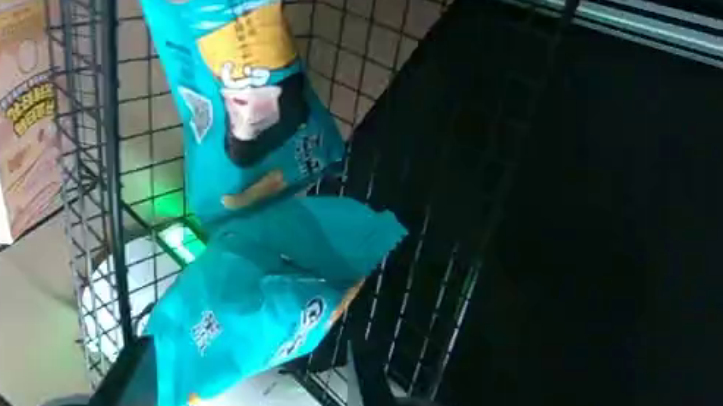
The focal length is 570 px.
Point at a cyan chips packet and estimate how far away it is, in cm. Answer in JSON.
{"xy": [263, 292], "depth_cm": 16.2}
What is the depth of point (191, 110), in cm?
16.3
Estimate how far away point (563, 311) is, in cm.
64.0
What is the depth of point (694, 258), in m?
0.60
